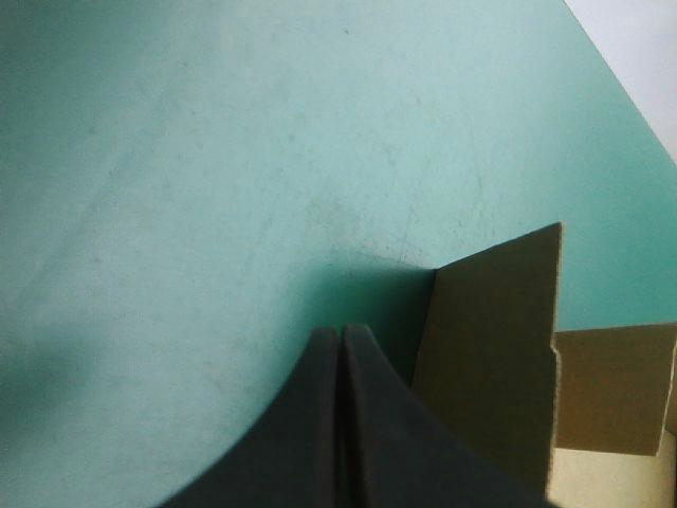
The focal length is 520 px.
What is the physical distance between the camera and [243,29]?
26.5cm

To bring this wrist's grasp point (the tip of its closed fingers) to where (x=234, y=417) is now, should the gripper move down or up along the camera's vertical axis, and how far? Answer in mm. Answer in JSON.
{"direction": "down", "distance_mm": 51}

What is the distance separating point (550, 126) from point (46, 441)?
0.427 meters

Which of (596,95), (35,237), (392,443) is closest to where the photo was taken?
(392,443)

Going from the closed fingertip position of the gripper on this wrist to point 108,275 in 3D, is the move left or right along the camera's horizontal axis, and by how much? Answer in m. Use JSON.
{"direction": "left", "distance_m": 0.089}

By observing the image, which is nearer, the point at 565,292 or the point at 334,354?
the point at 334,354

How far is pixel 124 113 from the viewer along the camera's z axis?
0.719 feet

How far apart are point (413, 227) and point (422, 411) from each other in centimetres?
24.5

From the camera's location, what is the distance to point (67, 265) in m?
0.196

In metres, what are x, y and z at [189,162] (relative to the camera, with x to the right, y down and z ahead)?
(-0.065, -0.029, 0.234)

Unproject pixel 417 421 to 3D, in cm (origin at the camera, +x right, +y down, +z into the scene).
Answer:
(1.2, 2.9, 7.8)

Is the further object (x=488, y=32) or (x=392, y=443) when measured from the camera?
(x=488, y=32)

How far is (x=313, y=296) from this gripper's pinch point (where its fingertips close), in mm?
146

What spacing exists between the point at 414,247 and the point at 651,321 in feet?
1.107

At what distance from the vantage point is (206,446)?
0.218m

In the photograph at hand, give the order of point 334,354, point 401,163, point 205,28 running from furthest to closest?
point 401,163 > point 205,28 > point 334,354

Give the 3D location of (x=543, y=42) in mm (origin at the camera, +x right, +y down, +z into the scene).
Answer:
(187, -166, 472)

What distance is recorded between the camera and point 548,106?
18.03 inches

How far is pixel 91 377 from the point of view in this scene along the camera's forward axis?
0.641 feet

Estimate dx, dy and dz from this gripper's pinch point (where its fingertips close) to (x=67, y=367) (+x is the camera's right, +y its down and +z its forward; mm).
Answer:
(-98, 19, 71)

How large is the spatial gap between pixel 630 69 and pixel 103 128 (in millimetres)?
565

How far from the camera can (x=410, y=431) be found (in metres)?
0.075

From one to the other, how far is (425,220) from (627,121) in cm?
36.6

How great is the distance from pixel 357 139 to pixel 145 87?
0.122 m

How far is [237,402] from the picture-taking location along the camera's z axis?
0.230 metres

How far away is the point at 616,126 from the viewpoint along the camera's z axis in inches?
21.39

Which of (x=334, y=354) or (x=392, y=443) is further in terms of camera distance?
(x=334, y=354)
